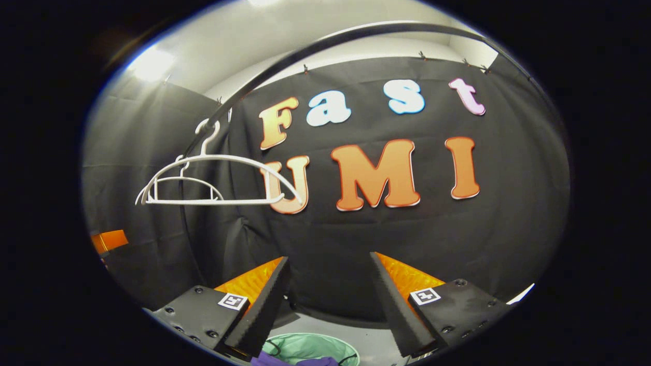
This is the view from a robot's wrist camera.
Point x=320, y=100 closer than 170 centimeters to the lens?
yep
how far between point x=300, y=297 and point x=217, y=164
110.7 centimeters
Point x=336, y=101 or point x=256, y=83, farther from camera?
point x=336, y=101
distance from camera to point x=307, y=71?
89.8 centimeters
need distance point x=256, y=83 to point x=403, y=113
70.6 centimeters
